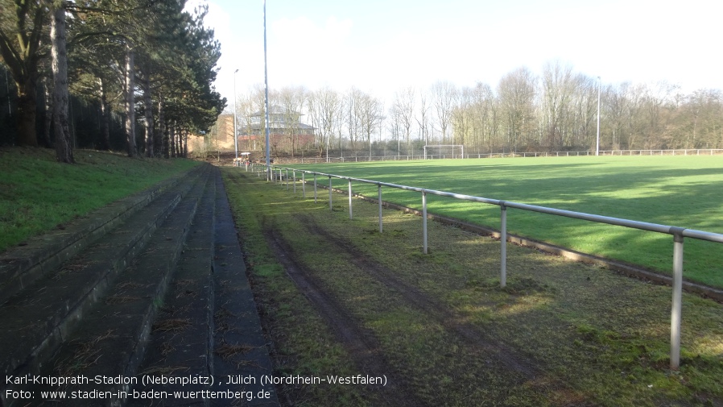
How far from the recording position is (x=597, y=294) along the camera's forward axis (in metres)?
4.36

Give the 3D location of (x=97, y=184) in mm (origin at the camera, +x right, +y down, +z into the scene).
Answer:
(-6586, -481, 10422)

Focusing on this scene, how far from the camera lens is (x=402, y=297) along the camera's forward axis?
14.3 ft

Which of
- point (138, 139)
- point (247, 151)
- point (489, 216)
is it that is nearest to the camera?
point (489, 216)

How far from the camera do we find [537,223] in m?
8.55

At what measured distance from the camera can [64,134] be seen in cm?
1287

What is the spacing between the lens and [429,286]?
474 centimetres

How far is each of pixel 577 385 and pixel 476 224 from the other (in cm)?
587

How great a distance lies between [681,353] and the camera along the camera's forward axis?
2.98m

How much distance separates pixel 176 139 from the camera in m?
60.6

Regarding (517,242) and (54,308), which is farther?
(517,242)

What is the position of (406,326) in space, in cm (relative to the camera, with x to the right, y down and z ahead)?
(39, 106, 362)

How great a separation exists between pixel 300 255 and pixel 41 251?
323 cm

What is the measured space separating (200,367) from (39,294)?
163 cm

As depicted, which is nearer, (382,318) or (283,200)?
(382,318)

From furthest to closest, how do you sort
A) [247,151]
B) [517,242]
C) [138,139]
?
[247,151], [138,139], [517,242]

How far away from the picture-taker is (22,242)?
14.3 feet

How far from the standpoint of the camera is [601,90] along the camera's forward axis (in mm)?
77000

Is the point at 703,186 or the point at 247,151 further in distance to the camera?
the point at 247,151

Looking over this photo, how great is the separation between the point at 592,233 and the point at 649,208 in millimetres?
3638

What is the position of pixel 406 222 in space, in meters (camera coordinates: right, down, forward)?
(0.98, 0.43, 9.21)

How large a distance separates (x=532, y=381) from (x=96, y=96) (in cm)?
3046

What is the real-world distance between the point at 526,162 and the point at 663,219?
3966 centimetres
